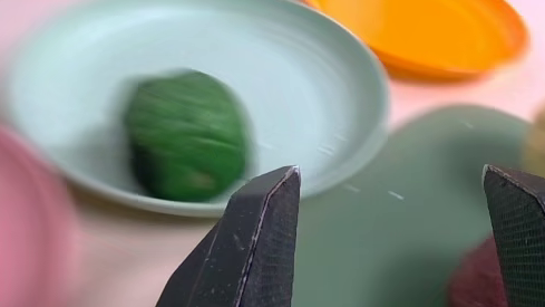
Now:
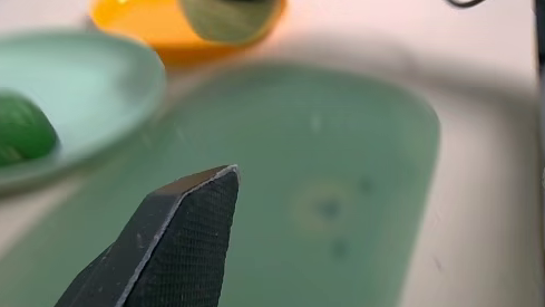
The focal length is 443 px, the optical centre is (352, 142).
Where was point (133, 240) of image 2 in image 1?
on the gripper
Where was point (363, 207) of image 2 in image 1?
out of view
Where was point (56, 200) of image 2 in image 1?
hidden
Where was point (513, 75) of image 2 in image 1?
out of view
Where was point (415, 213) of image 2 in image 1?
out of view
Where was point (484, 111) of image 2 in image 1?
out of view
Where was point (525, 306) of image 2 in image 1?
out of view
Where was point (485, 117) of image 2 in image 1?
out of view
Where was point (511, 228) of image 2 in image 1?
out of view
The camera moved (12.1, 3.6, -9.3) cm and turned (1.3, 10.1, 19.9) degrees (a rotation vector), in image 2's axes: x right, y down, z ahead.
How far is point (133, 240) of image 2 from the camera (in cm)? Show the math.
Match in image 1: it moves with the camera, so can't triangulate
Estimated depth ≈ 6.5 cm
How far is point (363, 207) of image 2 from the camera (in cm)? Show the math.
Match in image 1: out of view, so can't triangulate
Estimated depth ≈ 27.2 cm
